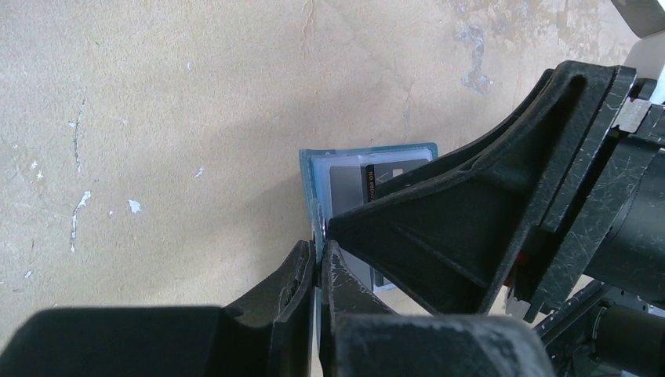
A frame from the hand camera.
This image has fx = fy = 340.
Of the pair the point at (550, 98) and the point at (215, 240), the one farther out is the point at (215, 240).
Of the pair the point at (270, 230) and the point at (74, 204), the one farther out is the point at (270, 230).
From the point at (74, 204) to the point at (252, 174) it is nine centimetres.
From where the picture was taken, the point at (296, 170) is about twenty-one centimetres away.
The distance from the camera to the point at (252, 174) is twenty centimetres.
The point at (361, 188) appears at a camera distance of twenty-one centimetres.
